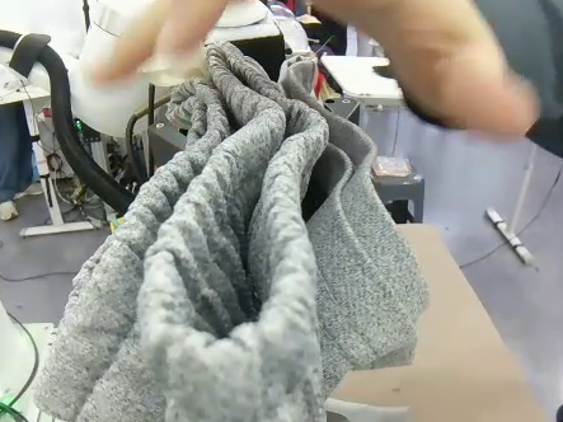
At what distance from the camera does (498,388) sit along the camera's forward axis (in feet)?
1.742

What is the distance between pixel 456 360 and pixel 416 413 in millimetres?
111

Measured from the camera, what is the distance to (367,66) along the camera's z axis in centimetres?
190.3

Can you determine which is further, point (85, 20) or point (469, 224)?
point (469, 224)

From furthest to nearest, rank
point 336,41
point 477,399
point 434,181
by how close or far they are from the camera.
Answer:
point 336,41 > point 434,181 > point 477,399

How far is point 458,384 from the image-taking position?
1.776 feet

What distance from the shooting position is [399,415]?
0.490 meters

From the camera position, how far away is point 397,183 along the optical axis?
195.8cm

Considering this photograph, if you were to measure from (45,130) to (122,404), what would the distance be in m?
2.408

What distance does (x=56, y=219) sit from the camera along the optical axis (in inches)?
88.24

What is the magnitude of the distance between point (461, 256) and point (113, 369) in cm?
228.6

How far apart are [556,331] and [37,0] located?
2.925 meters

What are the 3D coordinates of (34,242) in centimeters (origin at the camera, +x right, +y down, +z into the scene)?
(-131.8, 14.2, 222.4)

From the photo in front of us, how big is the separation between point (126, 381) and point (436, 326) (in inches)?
24.92

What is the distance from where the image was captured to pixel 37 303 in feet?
6.012

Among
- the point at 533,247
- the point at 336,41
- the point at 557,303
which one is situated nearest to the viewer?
the point at 557,303

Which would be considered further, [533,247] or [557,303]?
[533,247]

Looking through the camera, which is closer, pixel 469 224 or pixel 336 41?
pixel 469 224

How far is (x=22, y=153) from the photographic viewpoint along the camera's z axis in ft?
7.656

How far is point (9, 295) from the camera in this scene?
1.866 meters

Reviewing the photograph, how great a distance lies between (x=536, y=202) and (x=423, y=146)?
0.972m

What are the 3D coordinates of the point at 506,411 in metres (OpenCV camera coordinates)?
(0.288, 0.247, 0.498)

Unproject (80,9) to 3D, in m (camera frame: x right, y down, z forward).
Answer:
(-0.991, -1.031, 2.015)
